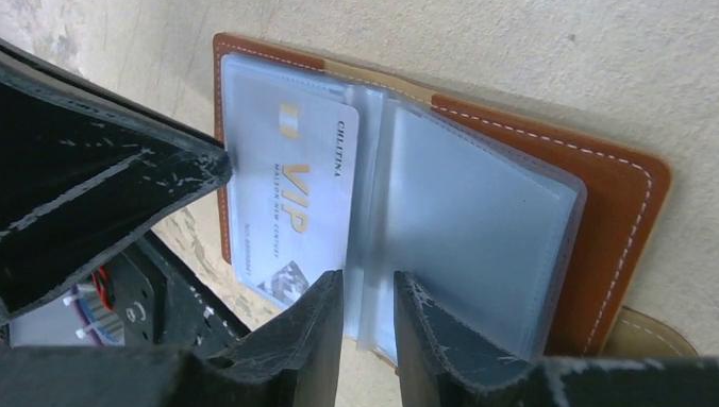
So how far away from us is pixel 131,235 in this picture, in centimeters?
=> Pixel 131,235 lies at roughly 14.2 cm from the camera.
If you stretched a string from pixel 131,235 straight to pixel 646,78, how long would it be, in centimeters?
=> The 3D distance between pixel 131,235 and pixel 646,78 comes to 14.3 cm.
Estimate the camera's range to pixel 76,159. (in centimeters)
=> The estimated depth of pixel 76,159 from the camera is 12.5 cm.
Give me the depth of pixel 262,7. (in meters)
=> From the viewpoint of this photo, pixel 262,7 is 0.160 m away.
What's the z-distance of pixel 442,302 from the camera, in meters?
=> The distance between the lens and pixel 442,302 is 0.134 m.
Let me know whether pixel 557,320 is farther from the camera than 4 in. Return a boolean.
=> true
